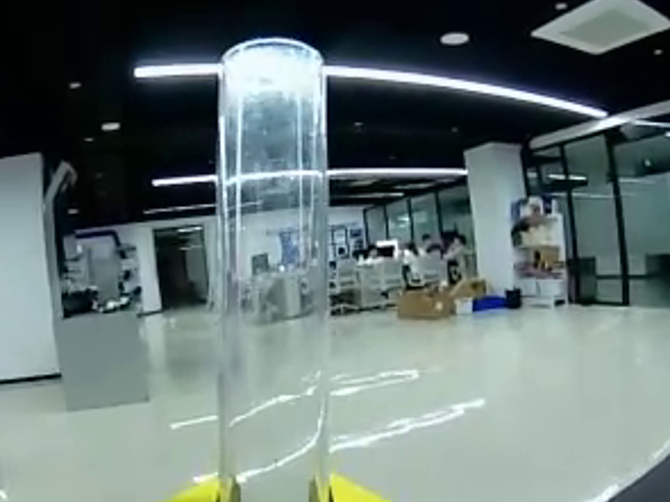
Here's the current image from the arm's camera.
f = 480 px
> Who is nearer to the camera, the test tube at x=275, y=416 or the spot at x=634, y=389? Reply in plain English.
The test tube at x=275, y=416 is closest.
> Which is nearer to the camera, would you say: the spot at x=248, y=319 or the spot at x=348, y=151? Reply in plain English.
The spot at x=248, y=319 is closer to the camera.
> How far from the camera would you say the spot at x=191, y=130 is in m? Reply in plain English.
Approximately 5.45 m.
> does the spot at x=509, y=212 sit closer to the lens than the spot at x=73, y=157 does
no
> Is the spot at x=553, y=446 less than 1.3 m from the camera?
no
